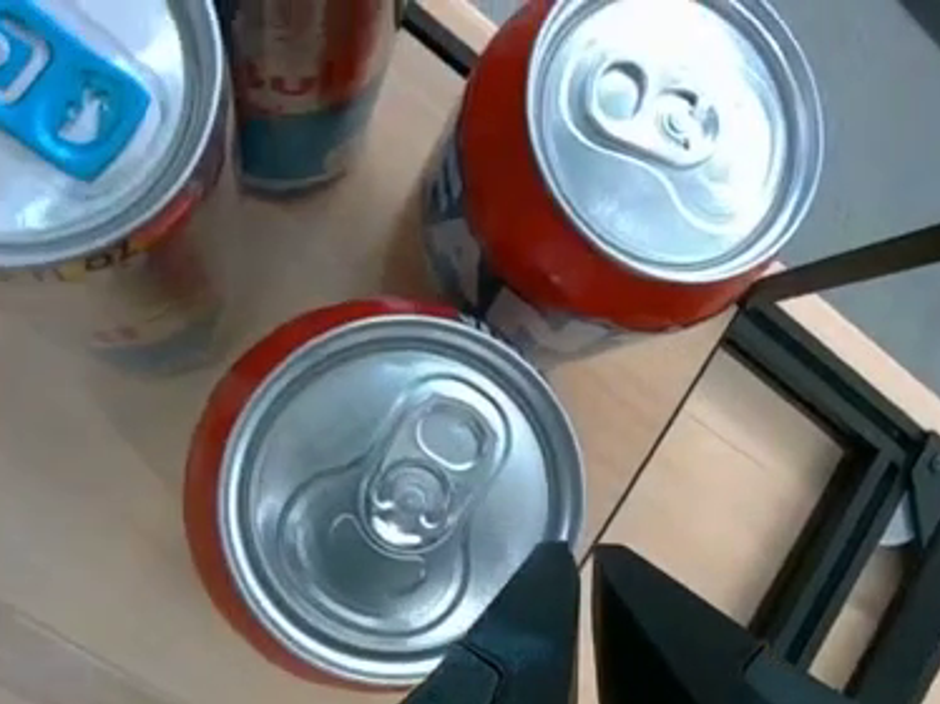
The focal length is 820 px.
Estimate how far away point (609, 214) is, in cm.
13.0
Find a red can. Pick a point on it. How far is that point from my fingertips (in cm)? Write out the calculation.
Where the fingertips would meet: at (602, 587), depth: about 10.9 cm
Red can: at (385, 466), depth: about 11.9 cm
Ahead = object depth - fingertip depth = 11.9 - 10.9 = 1.0 cm
Right of the fingertips: about -3.0 cm
Down from the fingertips: about -1.6 cm
Distance = sqrt(ahead^2 + right^2 + down^2) = sqrt(1.0^2 + (-3.0)^2 + (-1.6)^2) = 3.5 cm
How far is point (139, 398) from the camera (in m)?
0.220
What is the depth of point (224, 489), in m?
0.114
